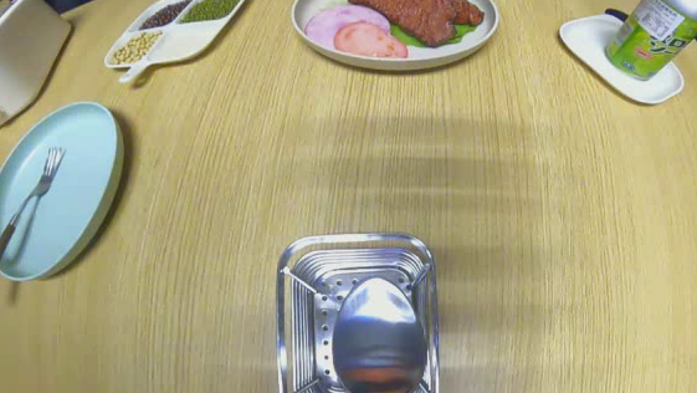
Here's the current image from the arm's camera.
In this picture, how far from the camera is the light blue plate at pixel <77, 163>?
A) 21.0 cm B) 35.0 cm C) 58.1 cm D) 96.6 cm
B) 35.0 cm
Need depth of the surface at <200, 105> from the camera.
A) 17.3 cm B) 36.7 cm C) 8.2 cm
B) 36.7 cm
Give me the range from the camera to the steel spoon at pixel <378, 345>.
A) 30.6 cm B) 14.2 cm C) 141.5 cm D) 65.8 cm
B) 14.2 cm
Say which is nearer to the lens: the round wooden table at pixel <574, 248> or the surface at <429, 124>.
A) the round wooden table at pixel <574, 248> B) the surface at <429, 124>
A) the round wooden table at pixel <574, 248>
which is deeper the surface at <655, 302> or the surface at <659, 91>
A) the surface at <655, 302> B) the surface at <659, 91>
B) the surface at <659, 91>
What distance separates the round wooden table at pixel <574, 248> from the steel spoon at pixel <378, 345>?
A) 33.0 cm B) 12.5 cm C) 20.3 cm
C) 20.3 cm
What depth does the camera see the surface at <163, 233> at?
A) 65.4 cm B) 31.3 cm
B) 31.3 cm
